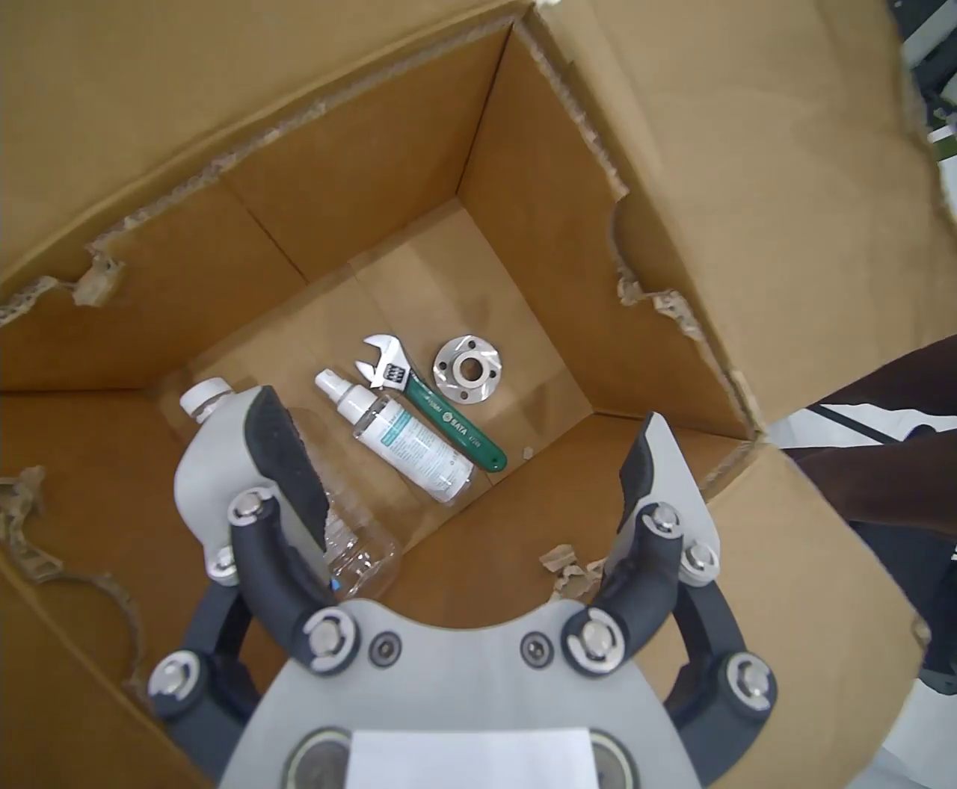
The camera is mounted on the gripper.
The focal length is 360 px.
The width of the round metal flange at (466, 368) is 5.7 cm.
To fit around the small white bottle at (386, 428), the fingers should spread 3.8 cm.
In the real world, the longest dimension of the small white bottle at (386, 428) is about 13.6 cm.
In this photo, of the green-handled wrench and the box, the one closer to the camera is the box.
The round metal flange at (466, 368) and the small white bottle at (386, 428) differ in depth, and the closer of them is the small white bottle.
